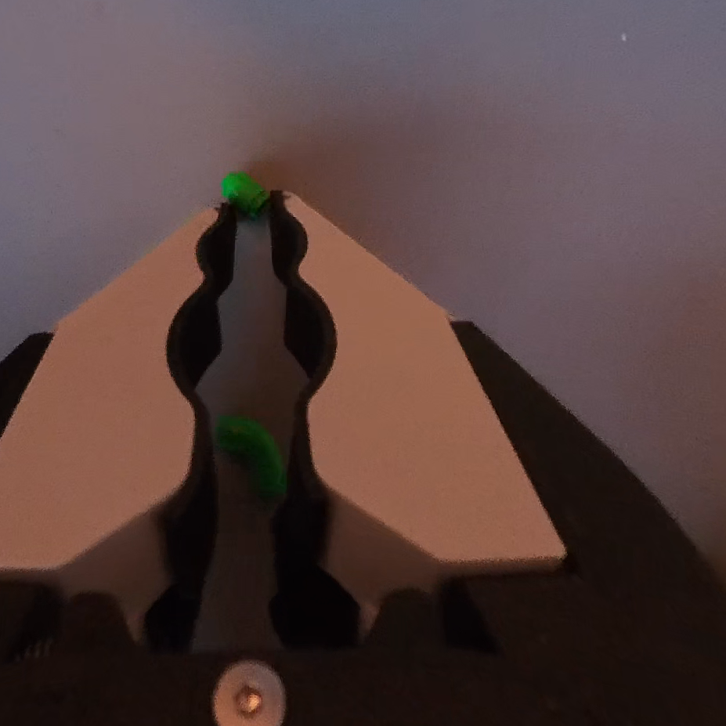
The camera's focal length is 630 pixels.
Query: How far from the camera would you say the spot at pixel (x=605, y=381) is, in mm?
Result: Approximately 160 millimeters.
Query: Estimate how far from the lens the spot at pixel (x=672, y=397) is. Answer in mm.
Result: Maybe 162 millimeters.
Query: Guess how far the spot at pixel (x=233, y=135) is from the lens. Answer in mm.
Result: Estimated at 150 millimeters.
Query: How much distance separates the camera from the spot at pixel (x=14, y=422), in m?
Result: Somewhere near 0.076 meters.
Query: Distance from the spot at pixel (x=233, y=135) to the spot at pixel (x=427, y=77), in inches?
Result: 2.1 inches
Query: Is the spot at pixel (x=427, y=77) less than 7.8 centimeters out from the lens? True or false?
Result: False
